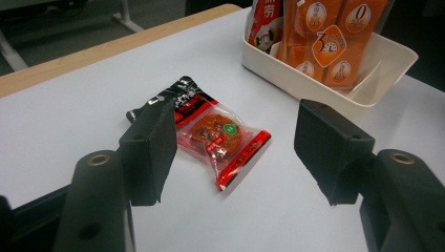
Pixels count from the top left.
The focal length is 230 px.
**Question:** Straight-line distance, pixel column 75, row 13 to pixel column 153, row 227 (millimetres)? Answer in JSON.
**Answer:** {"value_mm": 2169}

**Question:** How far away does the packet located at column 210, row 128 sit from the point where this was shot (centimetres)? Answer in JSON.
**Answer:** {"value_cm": 27.9}

